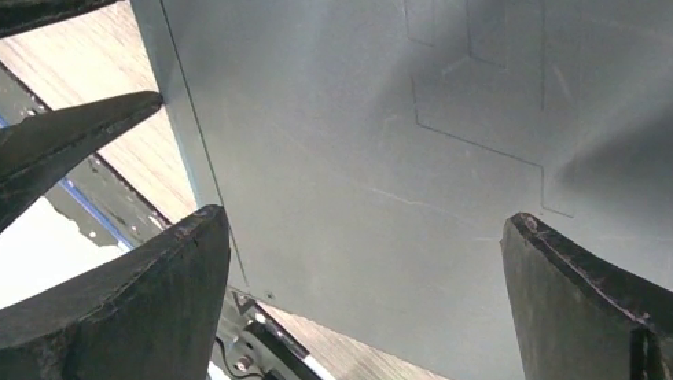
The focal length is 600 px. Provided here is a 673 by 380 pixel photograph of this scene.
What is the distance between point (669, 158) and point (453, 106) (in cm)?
5.6

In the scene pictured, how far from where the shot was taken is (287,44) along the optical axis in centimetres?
18.9

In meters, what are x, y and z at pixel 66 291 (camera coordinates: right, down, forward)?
(-0.041, 0.015, 0.095)

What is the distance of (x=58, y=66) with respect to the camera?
379 mm

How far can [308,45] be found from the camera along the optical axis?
0.184m

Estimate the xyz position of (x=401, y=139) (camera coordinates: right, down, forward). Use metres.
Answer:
(0.020, -0.016, 0.182)

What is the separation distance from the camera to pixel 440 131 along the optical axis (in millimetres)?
171

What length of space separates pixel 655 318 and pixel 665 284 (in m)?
0.090

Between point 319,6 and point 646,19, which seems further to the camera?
point 319,6

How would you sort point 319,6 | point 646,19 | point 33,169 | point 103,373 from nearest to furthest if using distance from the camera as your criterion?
point 103,373, point 646,19, point 319,6, point 33,169

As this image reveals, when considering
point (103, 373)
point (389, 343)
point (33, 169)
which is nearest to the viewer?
point (103, 373)

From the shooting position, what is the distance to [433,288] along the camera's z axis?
0.210 meters

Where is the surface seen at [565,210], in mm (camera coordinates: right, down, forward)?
(63, 6, 159)

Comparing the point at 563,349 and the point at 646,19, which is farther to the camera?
the point at 646,19

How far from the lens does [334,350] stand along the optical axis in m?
0.361

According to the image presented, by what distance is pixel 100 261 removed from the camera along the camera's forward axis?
1.633 ft

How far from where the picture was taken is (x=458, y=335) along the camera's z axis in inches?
8.47

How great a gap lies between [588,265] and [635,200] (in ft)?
0.185

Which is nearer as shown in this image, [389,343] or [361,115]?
[361,115]

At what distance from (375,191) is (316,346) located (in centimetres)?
19.7

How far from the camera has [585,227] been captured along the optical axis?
6.24 inches

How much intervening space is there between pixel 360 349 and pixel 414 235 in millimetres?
160

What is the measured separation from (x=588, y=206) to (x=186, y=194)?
26.5 cm
